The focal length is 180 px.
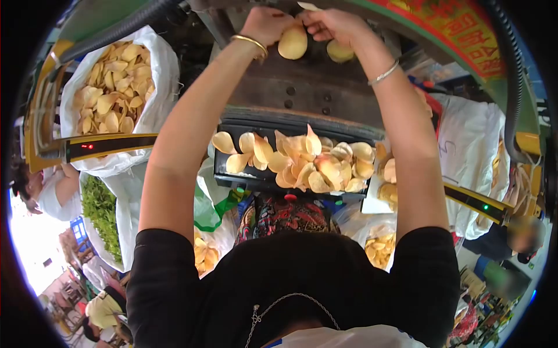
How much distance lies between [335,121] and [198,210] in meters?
0.568

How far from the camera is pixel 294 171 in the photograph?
1.664ft

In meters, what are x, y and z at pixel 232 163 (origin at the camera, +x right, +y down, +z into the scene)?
(-0.155, -0.043, 0.521)

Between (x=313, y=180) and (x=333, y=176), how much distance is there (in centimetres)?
6.1

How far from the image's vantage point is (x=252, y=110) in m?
0.410

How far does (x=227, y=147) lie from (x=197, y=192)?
0.241m

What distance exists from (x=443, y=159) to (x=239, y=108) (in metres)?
0.679

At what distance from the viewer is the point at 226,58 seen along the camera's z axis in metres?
0.189

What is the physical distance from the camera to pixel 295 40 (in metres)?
0.242

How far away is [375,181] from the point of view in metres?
0.589

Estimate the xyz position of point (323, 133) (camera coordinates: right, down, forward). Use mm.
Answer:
(113, -126, 489)

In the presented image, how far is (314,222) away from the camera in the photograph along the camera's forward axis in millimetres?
434

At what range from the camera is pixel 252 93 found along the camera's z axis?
36.5cm

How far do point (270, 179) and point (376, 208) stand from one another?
0.412 m

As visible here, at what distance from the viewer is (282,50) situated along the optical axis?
0.256 metres

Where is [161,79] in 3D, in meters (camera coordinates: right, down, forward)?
(-0.282, -0.226, 0.293)

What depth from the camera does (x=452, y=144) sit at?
388mm
